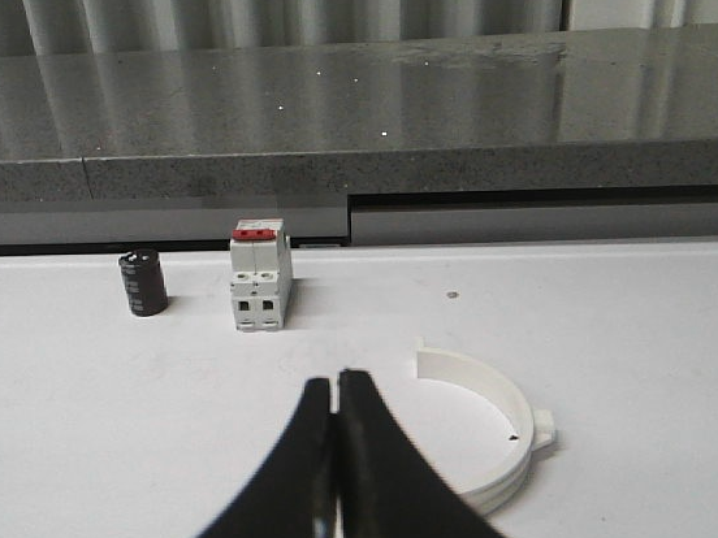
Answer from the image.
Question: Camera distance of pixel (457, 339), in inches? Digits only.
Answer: 18.1

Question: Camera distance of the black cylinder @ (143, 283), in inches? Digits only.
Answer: 19.2

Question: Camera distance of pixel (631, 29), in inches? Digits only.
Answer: 40.1

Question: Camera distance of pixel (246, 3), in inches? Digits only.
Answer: 39.9

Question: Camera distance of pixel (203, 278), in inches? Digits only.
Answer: 21.7

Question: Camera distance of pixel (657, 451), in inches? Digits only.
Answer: 14.3

